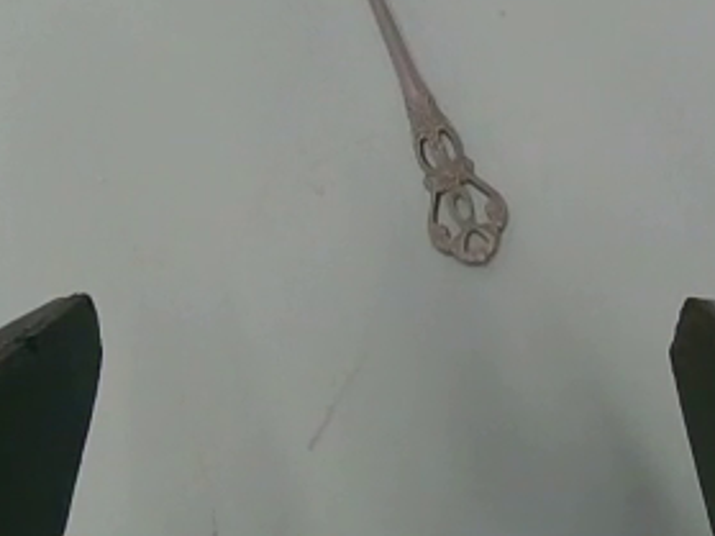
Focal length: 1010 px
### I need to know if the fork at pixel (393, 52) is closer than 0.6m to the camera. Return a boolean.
True

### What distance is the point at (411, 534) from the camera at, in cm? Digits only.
27.9

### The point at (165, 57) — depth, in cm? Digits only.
38.3

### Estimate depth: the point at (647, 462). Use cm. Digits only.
26.3

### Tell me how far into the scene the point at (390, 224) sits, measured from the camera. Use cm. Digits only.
31.9

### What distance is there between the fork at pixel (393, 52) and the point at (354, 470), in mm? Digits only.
143

